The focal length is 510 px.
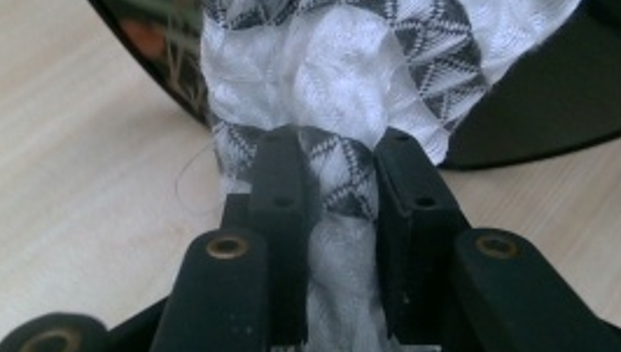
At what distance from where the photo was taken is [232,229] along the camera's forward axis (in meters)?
0.072

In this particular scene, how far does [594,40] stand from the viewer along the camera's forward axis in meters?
0.142

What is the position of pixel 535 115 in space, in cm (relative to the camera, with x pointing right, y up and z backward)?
(7.5, 2.0, -17.1)

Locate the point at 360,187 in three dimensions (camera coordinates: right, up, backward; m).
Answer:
(0.009, -0.002, -0.090)

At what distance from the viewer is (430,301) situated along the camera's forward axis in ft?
0.265

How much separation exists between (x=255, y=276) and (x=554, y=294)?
0.117 ft

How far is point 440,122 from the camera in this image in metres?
0.099

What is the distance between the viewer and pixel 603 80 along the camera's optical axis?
153 mm

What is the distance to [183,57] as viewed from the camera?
145mm

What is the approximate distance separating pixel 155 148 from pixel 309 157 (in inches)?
4.27

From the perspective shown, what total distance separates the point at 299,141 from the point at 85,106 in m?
0.121

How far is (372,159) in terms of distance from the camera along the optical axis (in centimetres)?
9.1

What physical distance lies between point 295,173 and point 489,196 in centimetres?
14.4

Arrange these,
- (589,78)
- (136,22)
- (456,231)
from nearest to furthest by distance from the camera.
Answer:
(456,231) < (136,22) < (589,78)

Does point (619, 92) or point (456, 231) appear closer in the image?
point (456, 231)

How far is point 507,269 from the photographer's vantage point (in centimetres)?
6.7

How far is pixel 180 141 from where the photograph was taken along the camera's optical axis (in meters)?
0.186

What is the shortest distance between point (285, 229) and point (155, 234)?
0.111 m

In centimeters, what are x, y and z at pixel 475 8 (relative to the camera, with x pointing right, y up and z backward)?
(3.0, 3.1, -9.3)

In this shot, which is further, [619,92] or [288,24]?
[619,92]

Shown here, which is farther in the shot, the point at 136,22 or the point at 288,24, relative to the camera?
the point at 136,22

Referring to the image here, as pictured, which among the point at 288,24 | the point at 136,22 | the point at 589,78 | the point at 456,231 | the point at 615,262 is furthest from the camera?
the point at 615,262

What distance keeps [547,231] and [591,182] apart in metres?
0.033
